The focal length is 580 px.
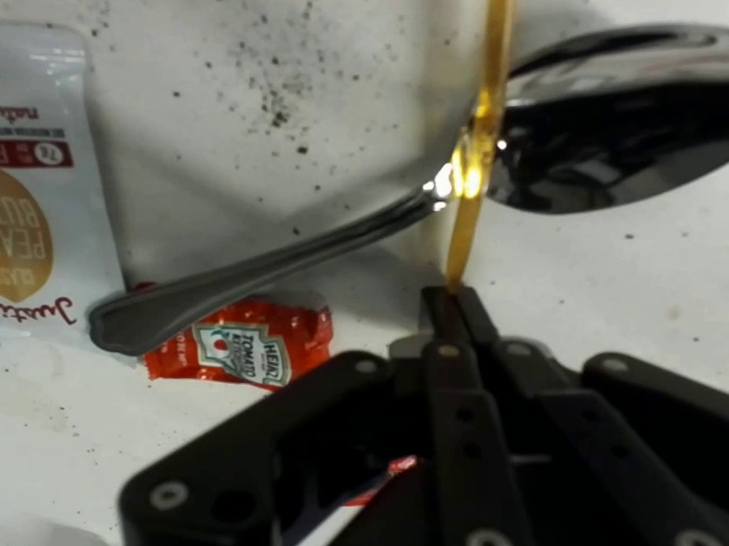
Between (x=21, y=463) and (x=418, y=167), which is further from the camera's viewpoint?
(x=21, y=463)

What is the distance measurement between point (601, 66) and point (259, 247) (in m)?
0.100

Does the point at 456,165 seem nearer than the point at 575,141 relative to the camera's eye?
No

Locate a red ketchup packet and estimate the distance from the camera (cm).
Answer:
[247, 347], 18.4 cm

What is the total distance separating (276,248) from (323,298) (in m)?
0.023

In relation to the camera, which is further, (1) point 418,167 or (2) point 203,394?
(2) point 203,394

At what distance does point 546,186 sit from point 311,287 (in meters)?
0.077

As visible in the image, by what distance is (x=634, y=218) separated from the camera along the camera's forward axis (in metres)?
0.152

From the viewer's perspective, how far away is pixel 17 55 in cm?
13.9

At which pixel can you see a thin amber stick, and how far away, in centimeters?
(468,216), 15.1 centimeters

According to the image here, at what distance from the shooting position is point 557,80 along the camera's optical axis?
0.383ft

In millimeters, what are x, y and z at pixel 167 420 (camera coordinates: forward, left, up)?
(225, 77, -58)

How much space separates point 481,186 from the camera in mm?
138

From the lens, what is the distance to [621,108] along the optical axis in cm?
11.3

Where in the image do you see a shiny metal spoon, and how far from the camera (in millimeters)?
(630, 129), 114 millimeters

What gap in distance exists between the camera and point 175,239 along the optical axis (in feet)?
0.562

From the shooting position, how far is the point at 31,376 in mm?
218

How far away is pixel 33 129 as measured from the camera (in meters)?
0.147

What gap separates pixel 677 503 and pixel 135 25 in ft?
0.462

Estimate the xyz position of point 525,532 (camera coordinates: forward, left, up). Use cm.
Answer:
(7.2, -1.9, -3.2)
